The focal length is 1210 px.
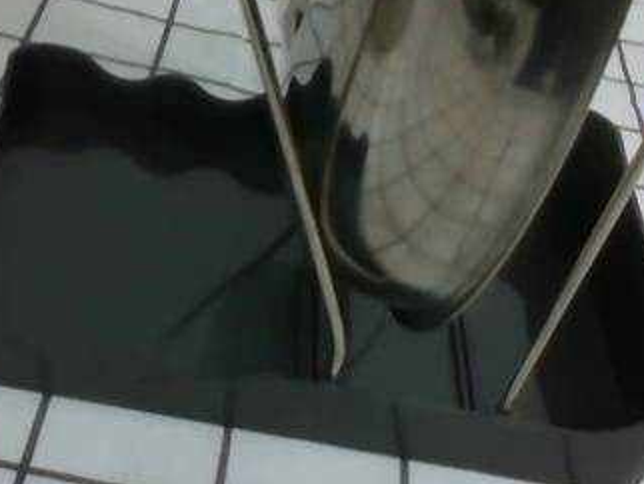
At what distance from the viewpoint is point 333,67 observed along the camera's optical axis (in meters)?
0.265

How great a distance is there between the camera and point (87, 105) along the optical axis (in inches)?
16.88

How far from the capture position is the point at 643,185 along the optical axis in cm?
48.9

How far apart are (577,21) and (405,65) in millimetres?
36

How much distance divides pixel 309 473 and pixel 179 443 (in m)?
0.036

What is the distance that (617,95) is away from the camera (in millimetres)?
535

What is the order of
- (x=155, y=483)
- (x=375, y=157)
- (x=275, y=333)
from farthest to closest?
(x=275, y=333)
(x=155, y=483)
(x=375, y=157)

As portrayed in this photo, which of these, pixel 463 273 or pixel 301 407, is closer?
pixel 463 273

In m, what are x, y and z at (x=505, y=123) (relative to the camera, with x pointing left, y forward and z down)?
(-0.034, 0.234, -0.022)

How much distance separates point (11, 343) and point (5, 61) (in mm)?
160

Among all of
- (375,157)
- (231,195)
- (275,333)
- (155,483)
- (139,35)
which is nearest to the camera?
(375,157)

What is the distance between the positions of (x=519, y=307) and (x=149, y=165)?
0.440ft

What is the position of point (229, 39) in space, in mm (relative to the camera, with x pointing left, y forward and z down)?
(37, 492, -81)

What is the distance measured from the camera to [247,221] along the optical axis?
408 mm

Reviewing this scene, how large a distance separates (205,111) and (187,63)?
39mm

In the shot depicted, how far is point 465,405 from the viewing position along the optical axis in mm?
368

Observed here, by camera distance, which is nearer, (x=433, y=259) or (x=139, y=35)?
(x=433, y=259)

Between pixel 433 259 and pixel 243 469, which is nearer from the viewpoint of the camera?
pixel 433 259

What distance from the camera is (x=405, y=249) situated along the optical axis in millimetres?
263

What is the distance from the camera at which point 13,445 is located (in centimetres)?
30.8

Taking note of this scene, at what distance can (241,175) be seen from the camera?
42.7 centimetres

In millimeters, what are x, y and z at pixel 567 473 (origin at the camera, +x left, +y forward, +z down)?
(-68, 343, 65)

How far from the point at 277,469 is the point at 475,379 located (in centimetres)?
8.2
